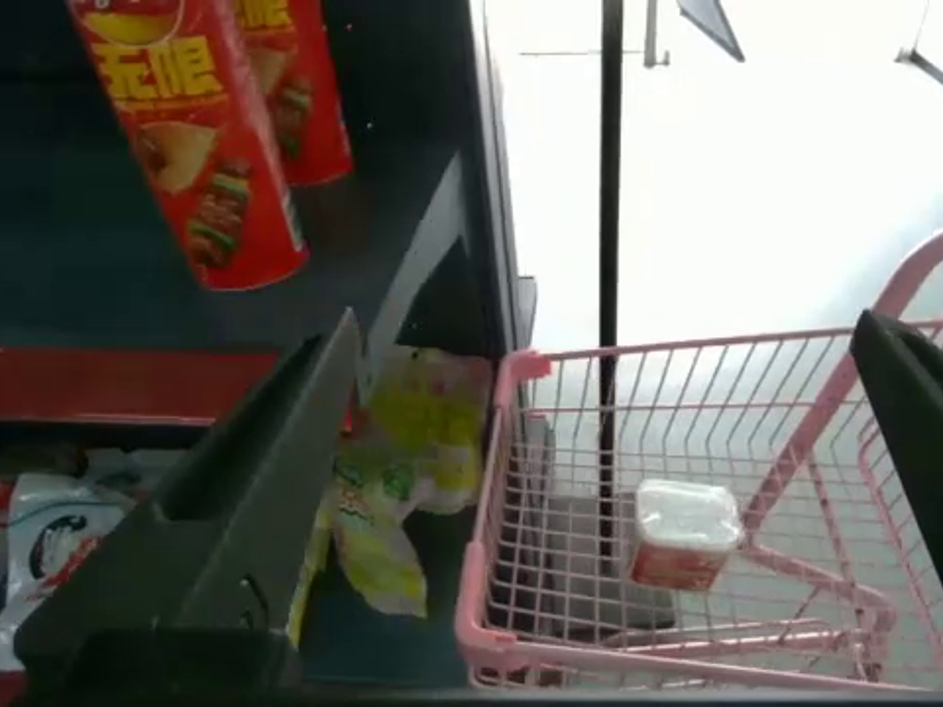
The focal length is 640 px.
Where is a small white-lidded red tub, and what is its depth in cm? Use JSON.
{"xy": [684, 535], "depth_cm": 52.3}
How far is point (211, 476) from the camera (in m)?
0.09
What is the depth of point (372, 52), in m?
0.52
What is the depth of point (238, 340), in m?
0.33
